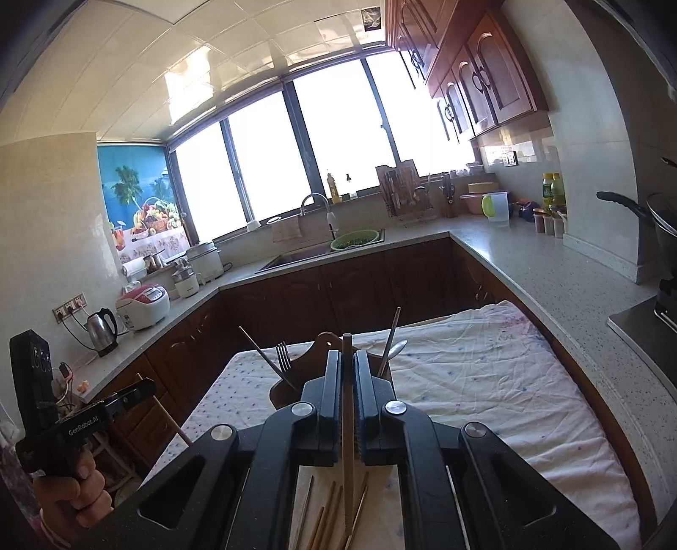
Input: Find a speckled grey kitchen counter. Give the pixel, then the depth in millimetres. Not visible? Then just say "missing".
Output: (508, 250), 751 millimetres
Input: what is distance of the metal fork to the camera
(Unit: millimetres) Answer in a sentence. Not visible? Then just say "missing".
Output: Its depth is about 346 millimetres.
Input: distance from camera to the surface at (213, 147)? (Unit: millimetres) Tell me briefly.
Output: 1905 millimetres.
